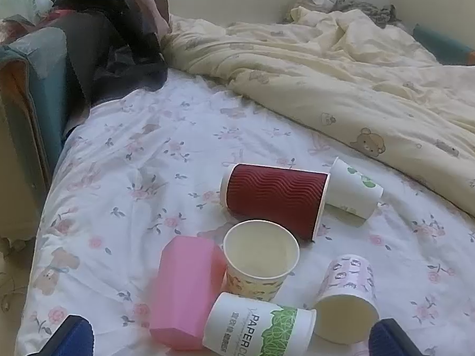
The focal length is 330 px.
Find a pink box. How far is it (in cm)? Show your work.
Position in the image: (191, 275)
Edges: (171, 347), (200, 238)
Size in pixels = sqrt((200 - 171)^2 + (347 - 238)^2) = 113 px
Physical size ≈ 10.6 cm
Distance from the camera = focal length * physical size / size in pixels = 330 * 10.6 / 113 = 31.0 cm
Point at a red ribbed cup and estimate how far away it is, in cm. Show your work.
Position in the image: (288, 198)
Edges: (222, 191), (322, 207)
Size in pixels = sqrt((322 - 222)^2 + (207 - 191)^2) = 101 px
Physical size ≈ 12.6 cm
Distance from the camera = focal length * physical size / size in pixels = 330 * 12.6 / 101 = 41.2 cm
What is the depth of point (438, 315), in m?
0.33
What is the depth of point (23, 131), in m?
0.43
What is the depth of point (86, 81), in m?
0.57
